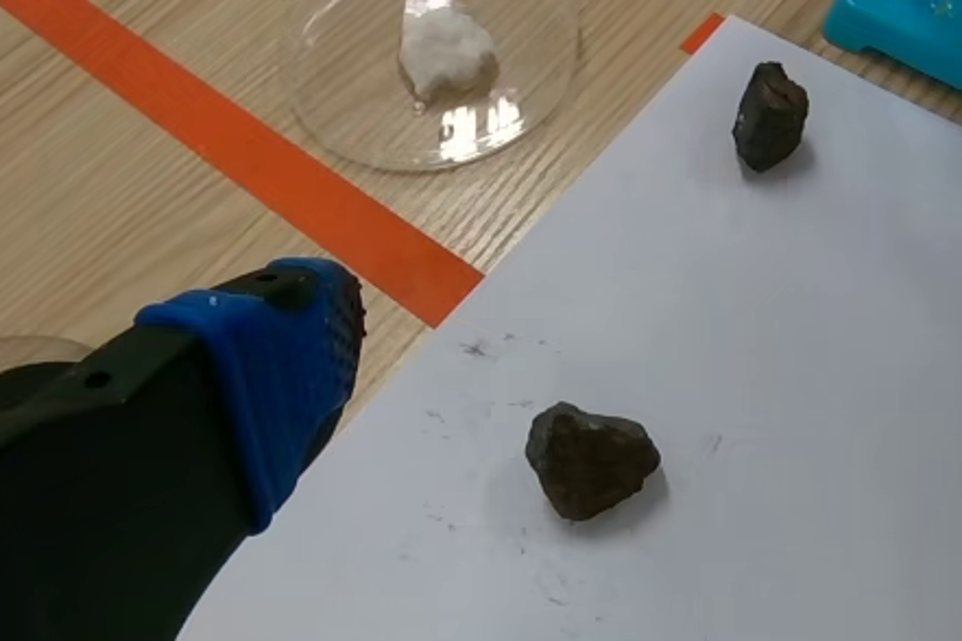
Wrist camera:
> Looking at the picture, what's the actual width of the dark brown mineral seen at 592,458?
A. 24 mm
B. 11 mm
A.
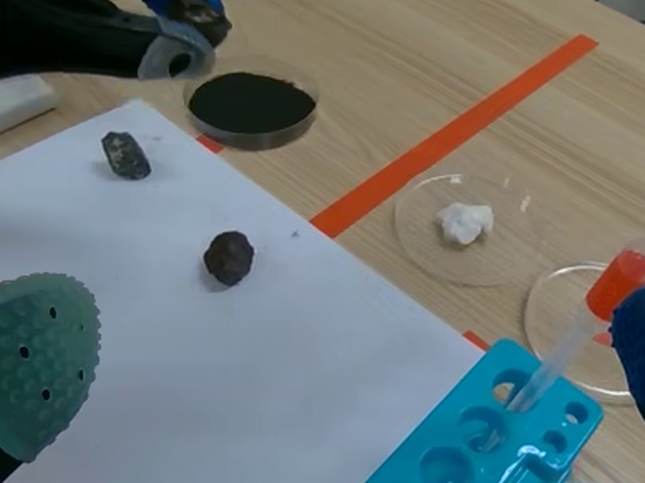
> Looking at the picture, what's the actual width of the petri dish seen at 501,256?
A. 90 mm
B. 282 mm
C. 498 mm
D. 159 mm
A.
